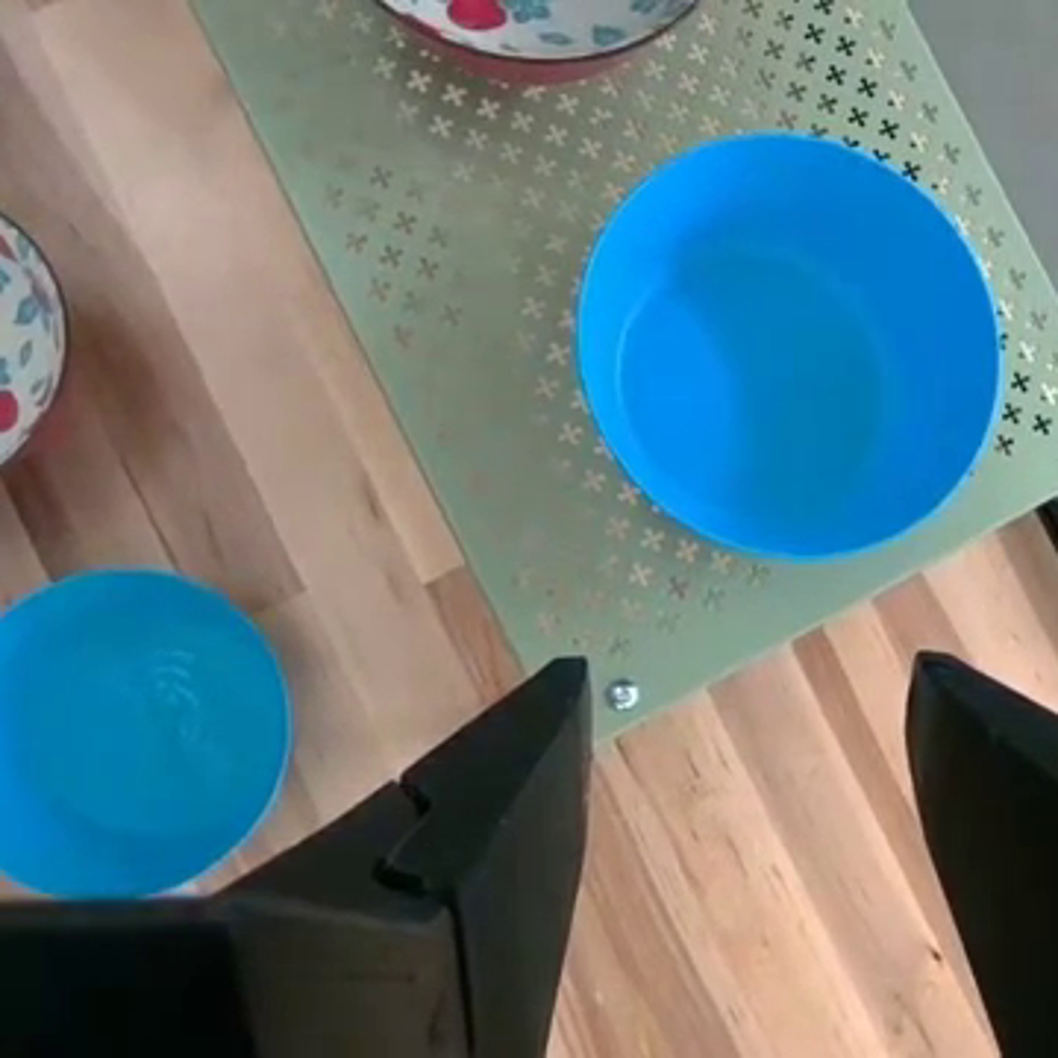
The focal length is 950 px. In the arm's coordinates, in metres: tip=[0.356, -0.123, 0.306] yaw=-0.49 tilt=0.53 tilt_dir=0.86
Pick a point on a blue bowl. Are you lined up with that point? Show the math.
Blue bowl: pixel (786, 348)
Where the gripper would land: (627, 682)
Offset right in the picture ≈ 0.050 m
Offset up in the picture ≈ 0.105 m
Picture right, in the arm's axes = (cos(yaw), sin(yaw)) = (cos(-0.49), sin(-0.49)) = (0.882, -0.471)
Picture up, in the arm's axes = (-sin(yaw), cos(yaw)) = (0.471, 0.882)
Move = offset right × picture right + offset up × picture up = 0.050 × (0.882, -0.471) + 0.105 × (0.471, 0.882) = (0.094, 0.069) m
New position = tip + move = (0.356, -0.123) + (0.094, 0.069) = (0.450, -0.054) m
Distance to move = √(0.094² + 0.069²) = 0.117 m
Lined up (within 0.02 m)? 0.117 ≥ 0.02, so no
